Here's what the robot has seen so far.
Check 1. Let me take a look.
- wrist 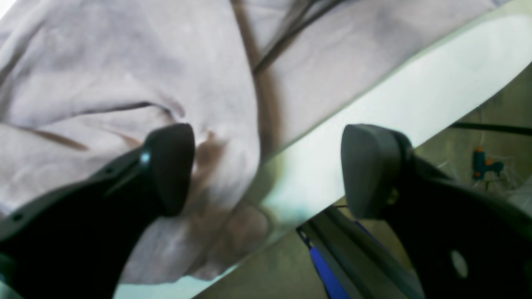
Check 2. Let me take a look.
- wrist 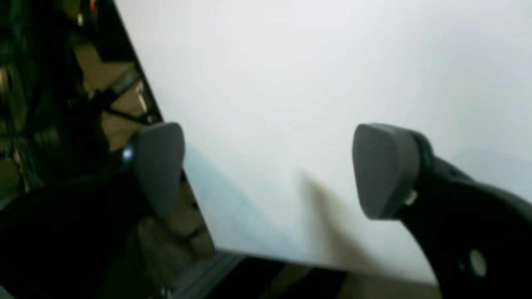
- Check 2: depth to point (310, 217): 22 cm.
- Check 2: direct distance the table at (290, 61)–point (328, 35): 4 cm.
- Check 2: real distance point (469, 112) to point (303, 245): 18 cm.
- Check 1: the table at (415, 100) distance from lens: 18 cm.
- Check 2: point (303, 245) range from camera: 24 cm.
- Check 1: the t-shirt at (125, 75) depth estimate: 13 cm.
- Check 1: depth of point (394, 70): 17 cm.
